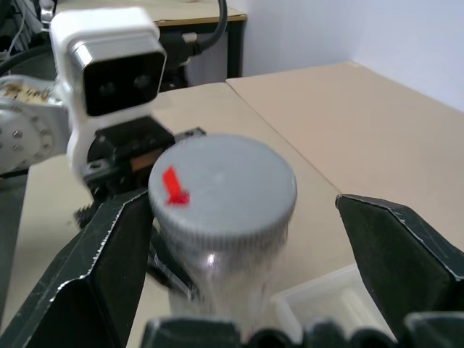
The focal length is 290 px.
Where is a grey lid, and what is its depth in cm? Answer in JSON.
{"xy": [241, 185], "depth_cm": 9.0}
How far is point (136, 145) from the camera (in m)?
0.152
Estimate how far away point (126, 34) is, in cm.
13.0
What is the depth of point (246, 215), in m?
0.082
